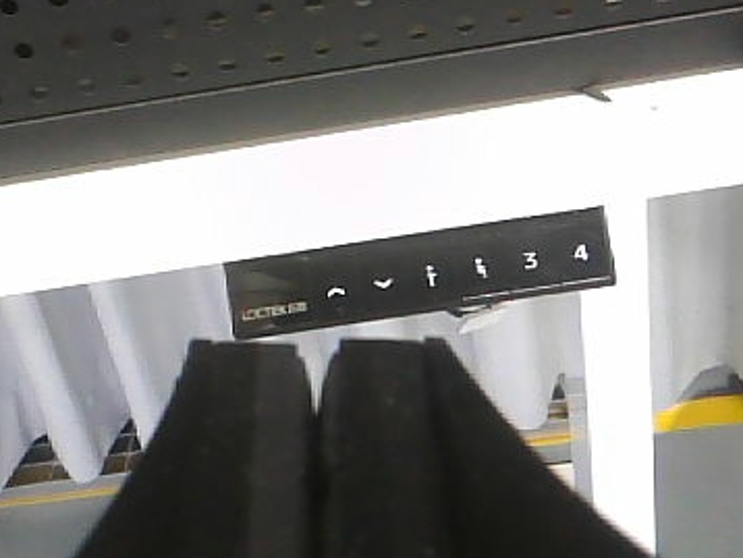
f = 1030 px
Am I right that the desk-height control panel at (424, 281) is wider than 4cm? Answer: nope
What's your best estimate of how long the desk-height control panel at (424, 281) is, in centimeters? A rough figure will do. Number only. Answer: 13
